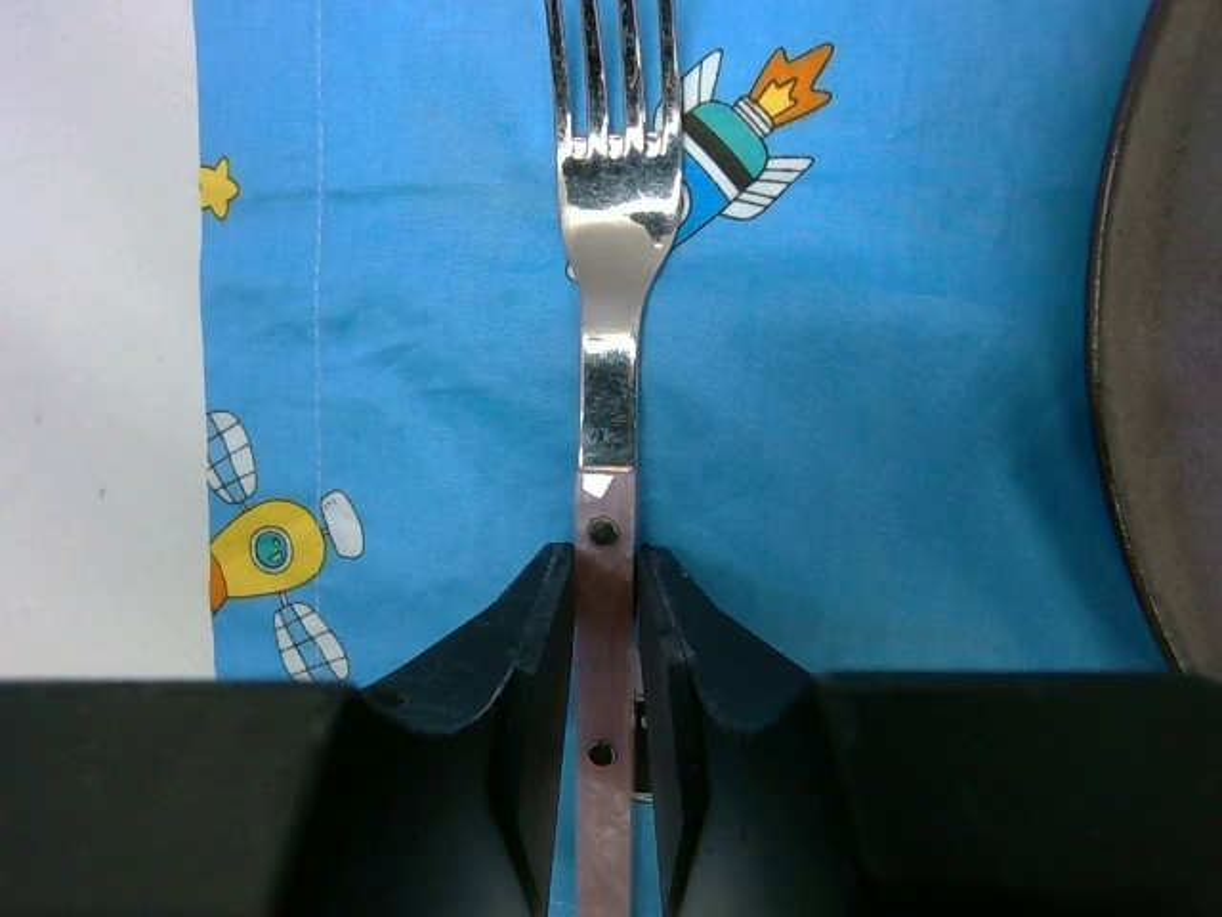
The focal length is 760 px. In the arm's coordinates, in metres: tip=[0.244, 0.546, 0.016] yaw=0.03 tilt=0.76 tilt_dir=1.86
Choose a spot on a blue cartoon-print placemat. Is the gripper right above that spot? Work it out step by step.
Blue cartoon-print placemat: pixel (917, 383)
Going straight down, the gripper lands at: (604, 560)
Gap right in the picture ≈ 0.057 m
Gap up in the picture ≈ 0.035 m
Picture right, in the arm's axes = (cos(yaw), sin(yaw)) = (cos(0.03), sin(0.03)) = (1.000, 0.030)
Picture up, in the arm's axes = (-sin(yaw), cos(yaw)) = (-0.030, 1.000)
Move = gap right · picture right + gap up · picture up = 0.057 · (1.000, 0.030) + 0.035 · (-0.030, 1.000) = (0.056, 0.037) m
Target = tip + move = (0.244, 0.546) + (0.056, 0.037) = (0.300, 0.583) m
Distance to move = √(0.056² + 0.037²) = 0.067 m
Lined up (within 0.02 m)? 0.067 ≥ 0.02, so no
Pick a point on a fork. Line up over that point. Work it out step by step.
Fork: pixel (608, 383)
Going straight down, the gripper lands at: (604, 560)
Gap right in the picture ≈ 0.001 m
Gap up in the picture ≈ 0.035 m
Picture right, in the arm's axes = (cos(yaw), sin(yaw)) = (cos(0.03), sin(0.03)) = (1.000, 0.030)
Picture up, in the arm's axes = (-sin(yaw), cos(yaw)) = (-0.030, 1.000)
Move = gap right · picture right + gap up · picture up = 0.001 · (1.000, 0.030) + 0.035 · (-0.030, 1.000) = (0.000, 0.035) m
Target = tip + move = (0.244, 0.546) + (0.000, 0.035) = (0.244, 0.581) m
Distance to move = √(0.000² + 0.035²) = 0.035 m
Lined up before the move (within 0.02 m)? 0.035 ≥ 0.02, so no
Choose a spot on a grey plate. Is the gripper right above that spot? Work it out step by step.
Grey plate: pixel (1146, 383)
Going straight down, the gripper lands at: (604, 560)
Gap right in the picture ≈ 0.083 m
Gap up in the picture ≈ 0.036 m
Picture right, in the arm's axes = (cos(yaw), sin(yaw)) = (cos(0.03), sin(0.03)) = (1.000, 0.030)
Picture up, in the arm's axes = (-sin(yaw), cos(yaw)) = (-0.030, 1.000)
Move = gap right · picture right + gap up · picture up = 0.083 · (1.000, 0.030) + 0.036 · (-0.030, 1.000) = (0.082, 0.038) m
Target = tip + move = (0.244, 0.546) + (0.082, 0.038) = (0.326, 0.584) m
Distance to move = √(0.082² + 0.038²) = 0.090 m
Lined up (within 0.02 m)? 0.090 ≥ 0.02, so no
